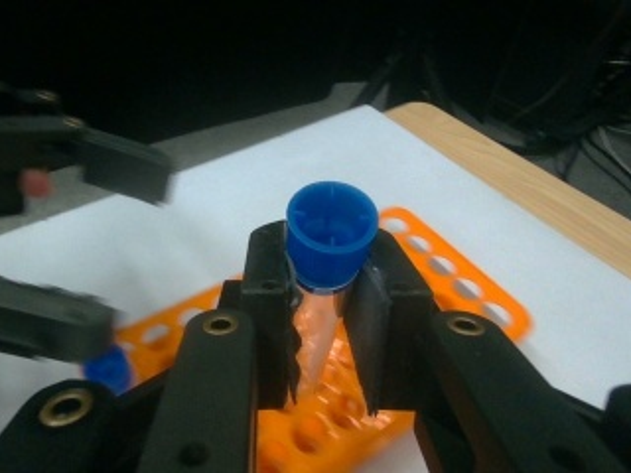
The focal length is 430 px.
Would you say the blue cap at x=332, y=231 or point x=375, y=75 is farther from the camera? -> Point x=375, y=75
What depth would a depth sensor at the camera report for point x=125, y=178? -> 18.7 centimeters
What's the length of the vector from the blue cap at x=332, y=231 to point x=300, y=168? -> 35.6 centimeters
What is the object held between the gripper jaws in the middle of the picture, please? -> A capped plastic tube
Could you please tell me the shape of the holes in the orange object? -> The holes are round.
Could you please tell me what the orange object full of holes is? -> A tube rack
